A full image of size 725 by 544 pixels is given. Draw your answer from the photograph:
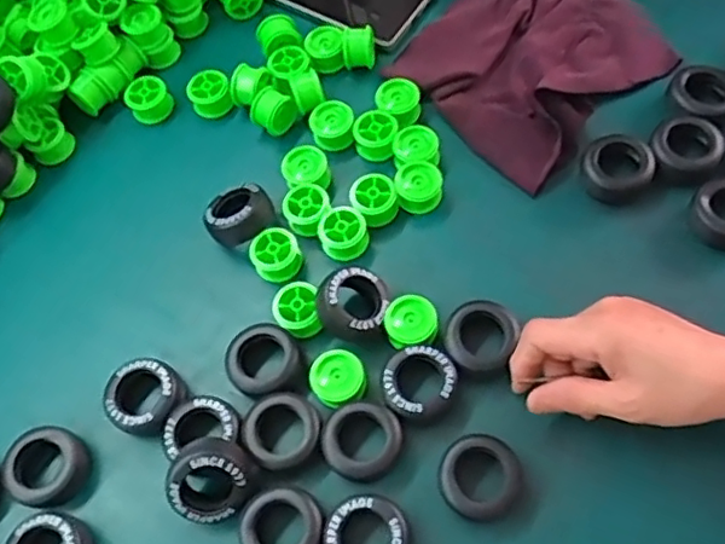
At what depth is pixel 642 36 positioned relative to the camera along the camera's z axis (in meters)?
0.555

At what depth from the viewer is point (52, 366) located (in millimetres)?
502

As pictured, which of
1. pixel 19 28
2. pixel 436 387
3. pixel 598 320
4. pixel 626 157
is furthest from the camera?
pixel 19 28

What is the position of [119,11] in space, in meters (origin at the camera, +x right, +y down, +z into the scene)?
(-0.196, -0.210, 0.576)

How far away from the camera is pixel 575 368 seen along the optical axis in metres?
0.432

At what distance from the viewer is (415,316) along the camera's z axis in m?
0.471

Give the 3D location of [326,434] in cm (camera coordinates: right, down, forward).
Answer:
(-2.2, 10.1, 43.7)

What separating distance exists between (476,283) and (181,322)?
0.706 feet

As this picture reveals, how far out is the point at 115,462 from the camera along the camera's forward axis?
46.7 cm

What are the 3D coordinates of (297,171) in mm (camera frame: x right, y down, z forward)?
(-48, -76, 532)

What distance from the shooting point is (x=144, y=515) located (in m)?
0.451

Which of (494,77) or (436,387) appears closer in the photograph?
(436,387)

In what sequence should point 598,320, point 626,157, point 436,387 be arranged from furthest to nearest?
1. point 626,157
2. point 436,387
3. point 598,320

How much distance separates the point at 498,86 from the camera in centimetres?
54.6

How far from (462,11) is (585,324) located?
0.309 metres

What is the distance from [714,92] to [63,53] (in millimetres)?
507

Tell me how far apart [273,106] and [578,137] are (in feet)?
0.762

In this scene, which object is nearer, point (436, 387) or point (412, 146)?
point (436, 387)

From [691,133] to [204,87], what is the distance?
1.229 ft

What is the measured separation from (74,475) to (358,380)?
7.43 inches

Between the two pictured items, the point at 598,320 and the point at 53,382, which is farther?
the point at 53,382

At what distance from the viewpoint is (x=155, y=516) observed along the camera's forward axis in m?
0.449

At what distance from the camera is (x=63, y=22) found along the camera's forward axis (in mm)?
572
